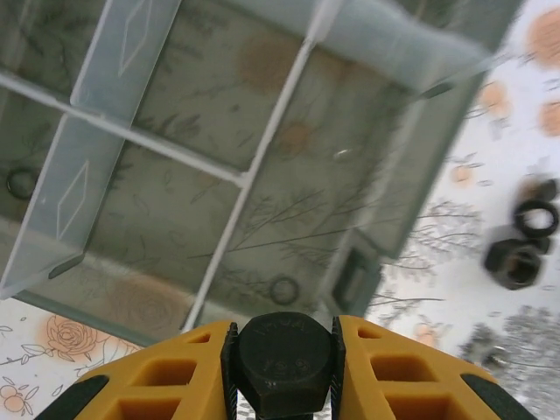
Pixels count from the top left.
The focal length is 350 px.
Relative to the camera, the surface at (185, 129) sits at a depth of 6.7 inches.
By my estimate, the nearly bare containers at pixel (278, 122) are 6.7 inches from the camera.
Depth-wise, of the surface at (458, 94) and the surface at (210, 305), the nearer is the surface at (458, 94).
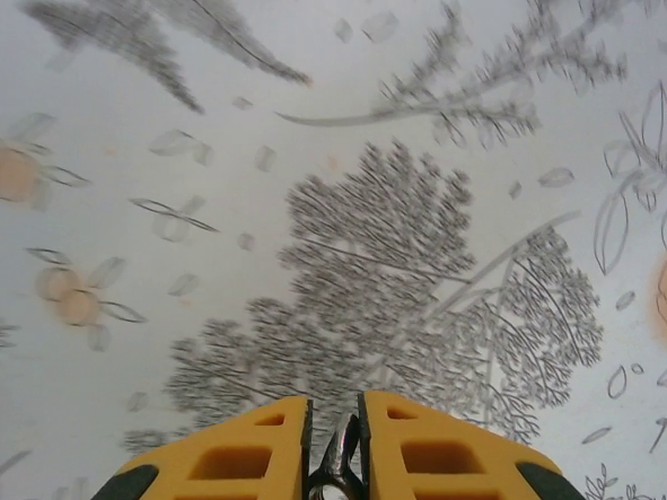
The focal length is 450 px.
Relative to the camera, the surface at (233, 463) sits at a depth of 2.8 inches.
By my estimate, the shiny wing nut at pixel (335, 483) is 3.2 inches from the camera.
Depth-wise, of the surface at (229, 24) and the surface at (224, 433), the nearer is the surface at (224, 433).
